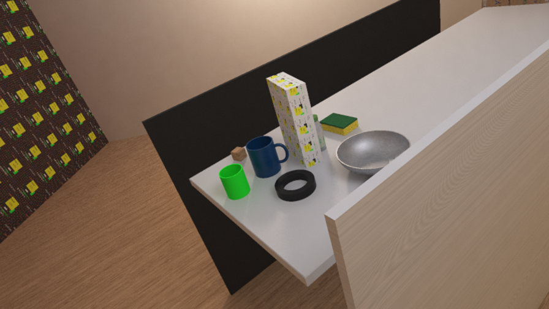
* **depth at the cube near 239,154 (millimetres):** 1135
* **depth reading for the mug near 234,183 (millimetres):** 935
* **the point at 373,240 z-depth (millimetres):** 491
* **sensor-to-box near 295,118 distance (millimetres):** 923
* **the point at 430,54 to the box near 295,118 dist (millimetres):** 954
